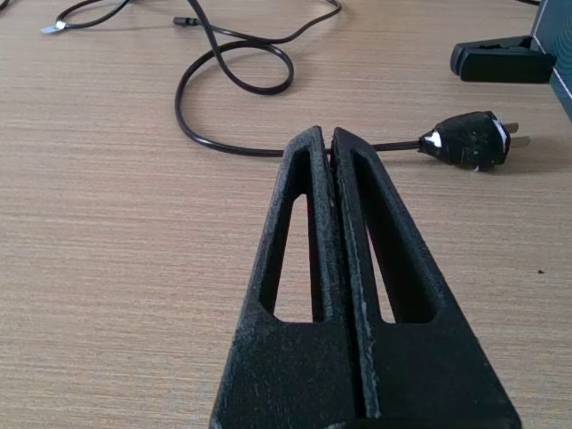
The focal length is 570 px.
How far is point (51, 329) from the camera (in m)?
0.226
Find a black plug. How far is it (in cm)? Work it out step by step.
Position in the image: (468, 140)
Edges: (474, 112), (474, 170)
Size in the image = 170 − 112 = 58 px
Real size ≈ 3.1 cm
Depth = focal length × real size ÷ size in the image = 570 × 3.1 ÷ 58 = 30.5 cm
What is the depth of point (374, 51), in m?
0.402
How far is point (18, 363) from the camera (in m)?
0.214
